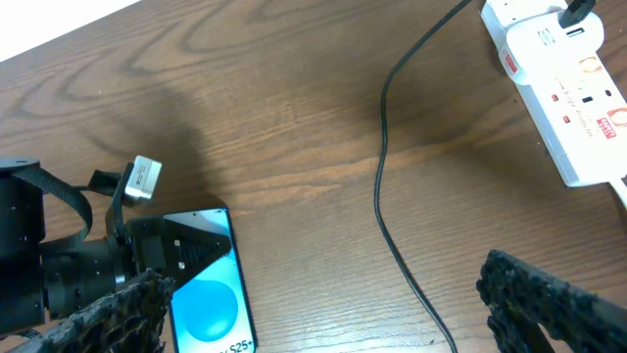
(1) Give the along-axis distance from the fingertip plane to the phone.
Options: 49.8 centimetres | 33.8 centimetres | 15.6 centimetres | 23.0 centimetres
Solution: 15.6 centimetres
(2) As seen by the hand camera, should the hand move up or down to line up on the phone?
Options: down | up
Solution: down
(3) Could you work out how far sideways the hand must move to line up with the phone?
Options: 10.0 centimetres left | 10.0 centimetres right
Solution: 10.0 centimetres left
